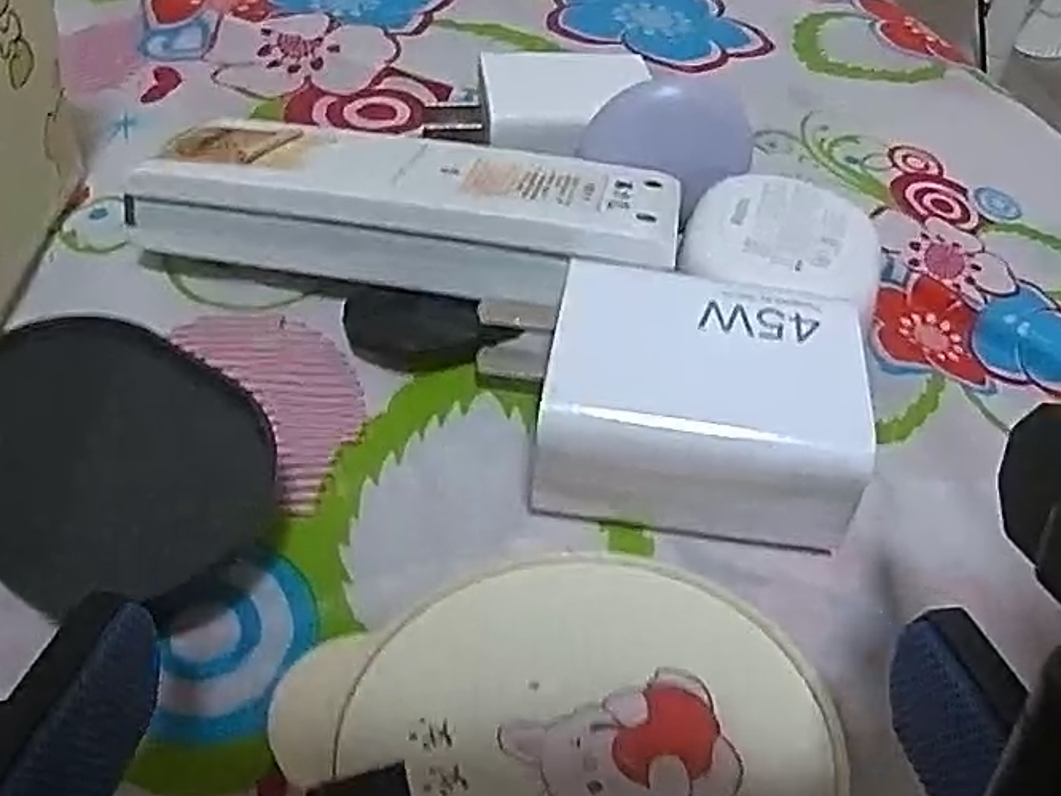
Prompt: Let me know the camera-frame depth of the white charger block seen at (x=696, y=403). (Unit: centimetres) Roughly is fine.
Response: 16 cm.

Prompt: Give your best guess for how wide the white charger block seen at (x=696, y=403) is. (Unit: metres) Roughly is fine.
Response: 0.06 m.

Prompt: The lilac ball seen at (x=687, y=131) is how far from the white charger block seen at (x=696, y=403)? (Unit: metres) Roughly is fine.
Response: 0.09 m.

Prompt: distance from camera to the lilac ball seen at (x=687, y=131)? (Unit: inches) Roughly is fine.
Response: 9 in.

